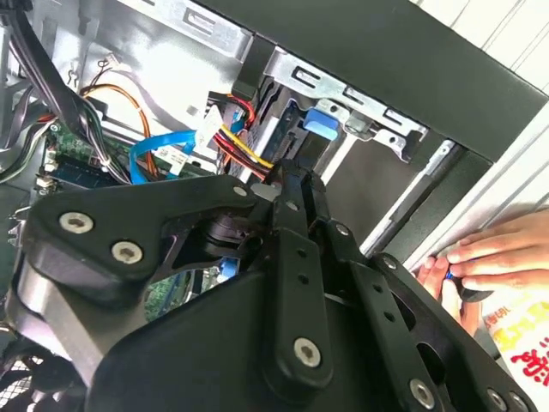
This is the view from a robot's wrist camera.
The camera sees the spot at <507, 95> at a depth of 5.8 in.
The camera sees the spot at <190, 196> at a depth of 3.8 in.
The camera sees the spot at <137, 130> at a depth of 12.4 in.
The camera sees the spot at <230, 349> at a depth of 2.5 in.
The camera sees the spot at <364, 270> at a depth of 3.9 in.
